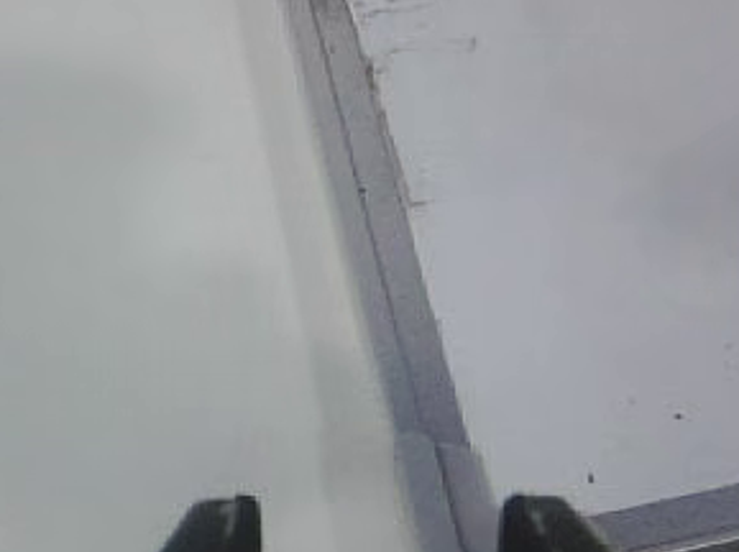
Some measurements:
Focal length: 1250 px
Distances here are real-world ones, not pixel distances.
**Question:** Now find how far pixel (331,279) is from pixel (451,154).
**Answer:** 0.050 metres

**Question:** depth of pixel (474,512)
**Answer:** 0.308 metres

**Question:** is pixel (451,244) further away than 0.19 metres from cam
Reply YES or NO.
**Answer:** YES

